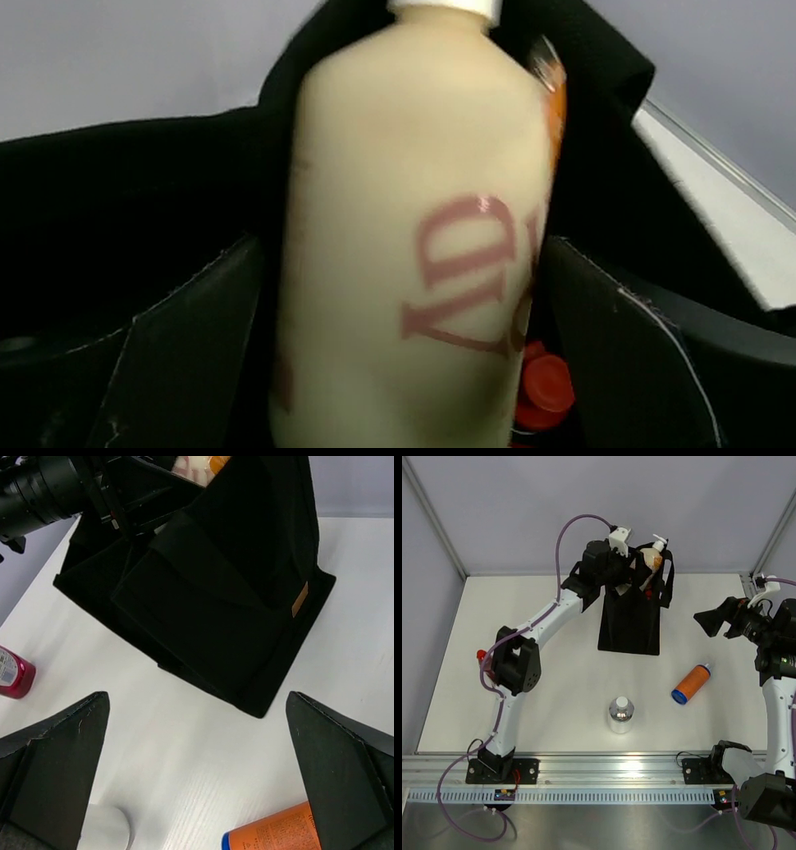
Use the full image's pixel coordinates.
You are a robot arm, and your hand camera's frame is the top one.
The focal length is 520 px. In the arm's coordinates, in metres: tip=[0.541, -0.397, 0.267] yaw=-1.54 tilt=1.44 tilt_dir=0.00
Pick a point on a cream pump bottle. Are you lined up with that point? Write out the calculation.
Cream pump bottle: at (411, 167)
Spot straight below the gripper: (406, 253)
Offset right in the picture ≈ -0.007 m
Offset up in the picture ≈ 0.002 m
Picture right, in the arm's axes = (cos(yaw), sin(yaw)) = (cos(-1.54), sin(-1.54)) = (0.031, -1.000)
Picture up, in the arm's axes = (-sin(yaw), cos(yaw)) = (1.000, 0.031)
Move = offset right * picture right + offset up * picture up = -0.007 * (0.031, -1.000) + 0.002 * (1.000, 0.031) = (0.002, 0.007) m
New position = tip + move = (0.541, -0.397) + (0.002, 0.007) = (0.543, -0.390) m
Distance to move = sqrt(0.002^2 + 0.007^2) = 0.007 m
Lined up (within 0.02 m)? 0.007 < 0.02, so yes
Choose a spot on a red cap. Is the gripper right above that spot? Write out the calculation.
Red cap: at (538, 385)
Spot straight below the gripper: (406, 253)
Offset right in the picture ≈ 0.057 m
Offset up in the picture ≈ -0.025 m
Picture right, in the arm's axes = (cos(yaw), sin(yaw)) = (cos(-1.54), sin(-1.54)) = (0.031, -1.000)
Picture up, in the arm's axes = (-sin(yaw), cos(yaw)) = (1.000, 0.031)
Move = offset right * picture right + offset up * picture up = 0.057 * (0.031, -1.000) + (-0.025) * (1.000, 0.031) = (-0.023, -0.058) m
New position = tip + move = (0.541, -0.397) + (-0.023, -0.058) = (0.518, -0.455) m
Distance to move = sqrt((-0.023)^2 + (-0.058)^2) = 0.062 m
Lined up (within 0.02 m)? 0.062 >= 0.02, so no
